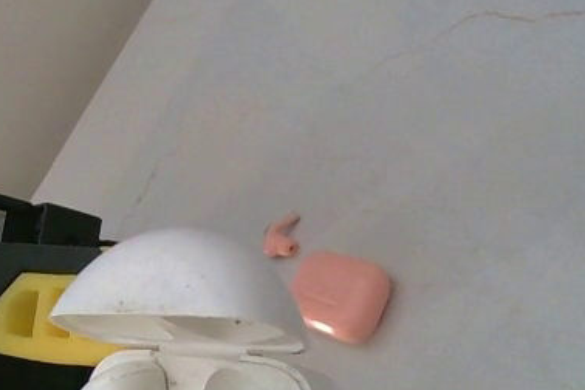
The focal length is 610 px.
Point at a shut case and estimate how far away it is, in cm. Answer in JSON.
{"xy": [338, 296], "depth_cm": 32.5}
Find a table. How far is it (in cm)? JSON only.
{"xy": [536, 143], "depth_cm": 29.9}
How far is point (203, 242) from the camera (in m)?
0.093
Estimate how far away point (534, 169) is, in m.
0.295
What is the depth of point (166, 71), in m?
0.579
